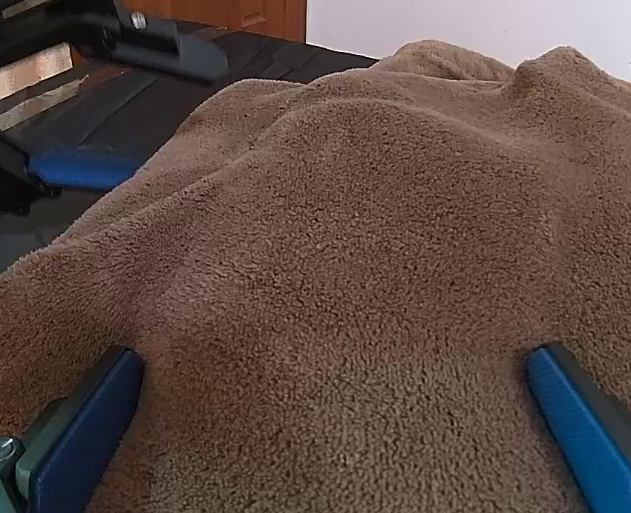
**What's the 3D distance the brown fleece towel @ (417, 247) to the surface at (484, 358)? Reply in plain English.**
The brown fleece towel @ (417, 247) and the surface at (484, 358) sit about 4.2 centimeters from each other.

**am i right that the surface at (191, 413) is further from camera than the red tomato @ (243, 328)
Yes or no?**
I can't tell, because I don't see any red tomato.

